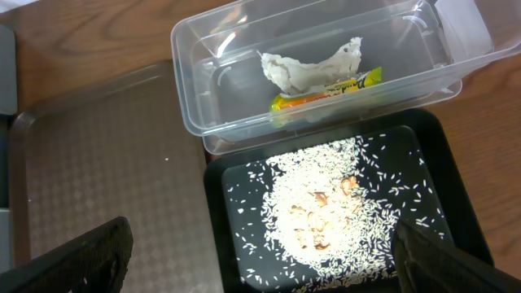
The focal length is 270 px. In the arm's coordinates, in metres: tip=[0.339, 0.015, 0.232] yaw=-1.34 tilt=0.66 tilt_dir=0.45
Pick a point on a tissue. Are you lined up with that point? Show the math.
Tissue: at (309, 66)
Spot straight below the gripper: (291, 213)
Error right in the image ≈ 0.028 m
Error up in the image ≈ 0.181 m
Image right, in the arm's axes = (cos(yaw), sin(yaw)) = (cos(-1.34), sin(-1.34)) = (0.229, -0.973)
Image up, in the arm's axes = (-sin(yaw), cos(yaw)) = (0.973, 0.229)
Move = error right * image right + error up * image up = 0.028 * (0.229, -0.973) + 0.181 * (0.973, 0.229) = (0.183, 0.014) m
Goal = tip + move = (0.339, 0.015) + (0.183, 0.014) = (0.522, 0.029) m
Distance to move = sqrt(0.183^2 + 0.014^2) = 0.184 m
Lined up (within 0.02 m)? 0.184 >= 0.02, so no
